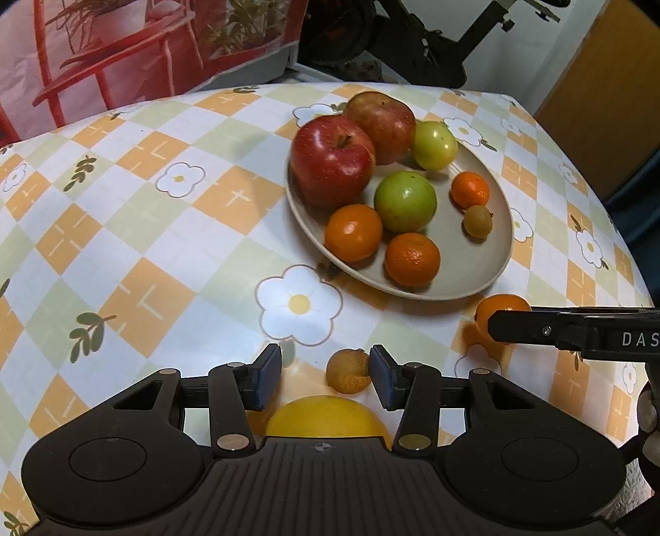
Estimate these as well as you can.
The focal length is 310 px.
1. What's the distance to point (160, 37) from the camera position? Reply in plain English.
It's about 0.50 m away.
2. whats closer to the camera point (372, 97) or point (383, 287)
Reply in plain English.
Pretty sure it's point (383, 287).
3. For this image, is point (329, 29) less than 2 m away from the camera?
Yes
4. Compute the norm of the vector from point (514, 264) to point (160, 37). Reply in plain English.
It's about 0.85 m.
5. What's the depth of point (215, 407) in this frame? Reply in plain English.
Estimated at 0.07 m.
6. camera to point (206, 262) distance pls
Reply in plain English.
I'd estimate 0.20 m.
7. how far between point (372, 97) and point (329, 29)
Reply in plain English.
About 1.10 m, straight-line.
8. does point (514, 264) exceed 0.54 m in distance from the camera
No
